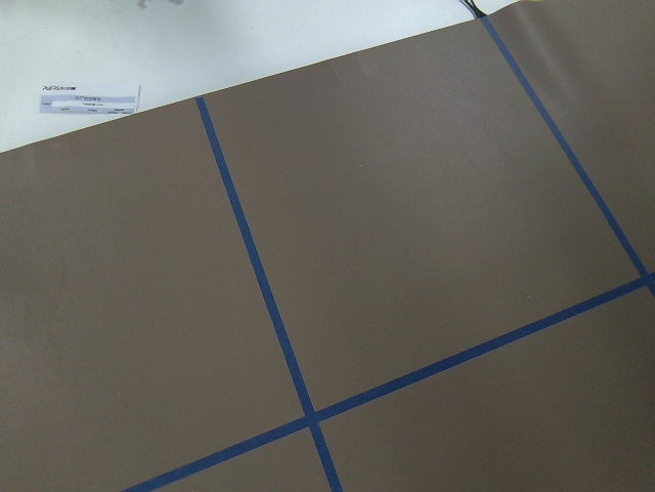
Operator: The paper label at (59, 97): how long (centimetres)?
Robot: 14.0 centimetres.
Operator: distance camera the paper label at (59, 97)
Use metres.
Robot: 0.693 metres.
